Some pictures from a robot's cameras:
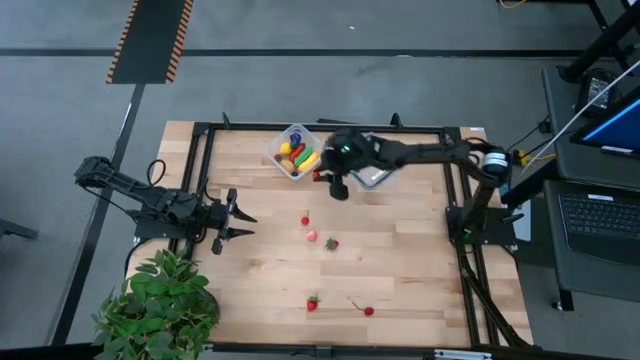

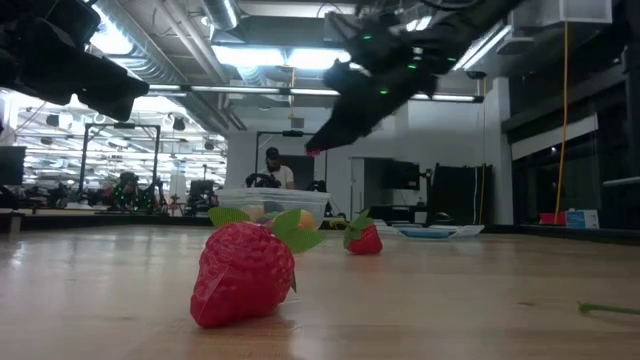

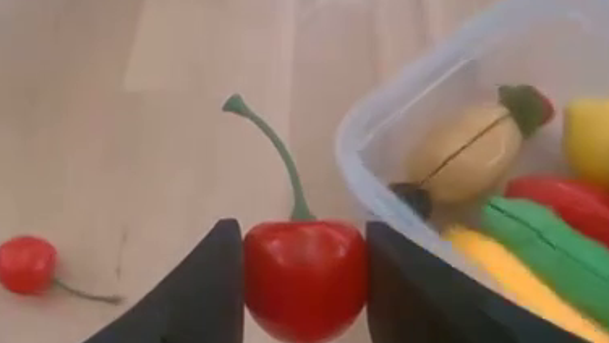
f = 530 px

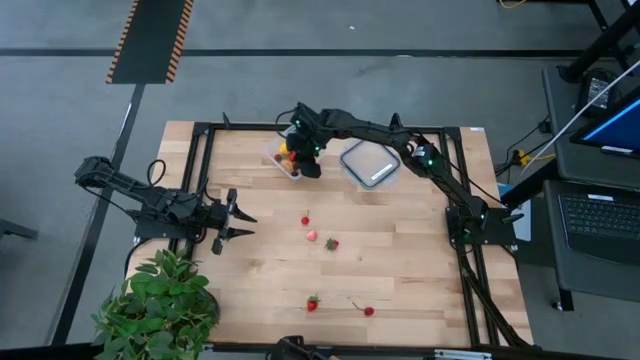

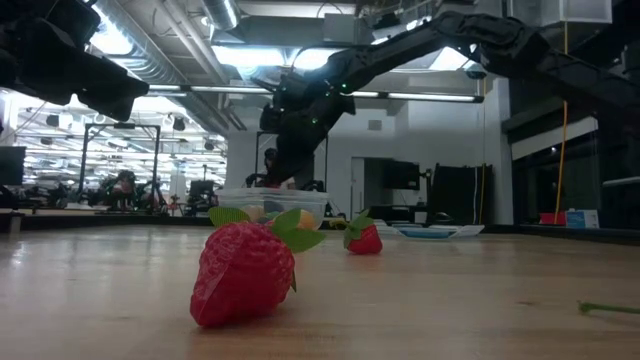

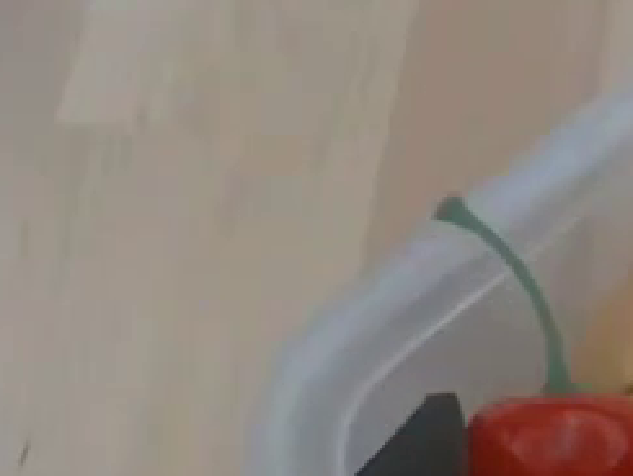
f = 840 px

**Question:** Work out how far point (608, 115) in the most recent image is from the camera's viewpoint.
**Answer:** From where the picture was taken, point (608, 115) in the most recent image is about 7.6 inches away.

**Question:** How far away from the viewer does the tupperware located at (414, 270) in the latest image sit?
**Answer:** The z-distance from the camera to the tupperware located at (414, 270) in the latest image is 7.7 inches.

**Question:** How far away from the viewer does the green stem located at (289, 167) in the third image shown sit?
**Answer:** The distance between the lens and the green stem located at (289, 167) in the third image shown is 10.6 inches.

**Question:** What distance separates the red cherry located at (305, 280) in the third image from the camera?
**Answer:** The range from the camera to the red cherry located at (305, 280) in the third image is 3.7 inches.

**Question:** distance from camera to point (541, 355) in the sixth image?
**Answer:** The estimated depth of point (541, 355) in the sixth image from the camera is 7.1 inches.

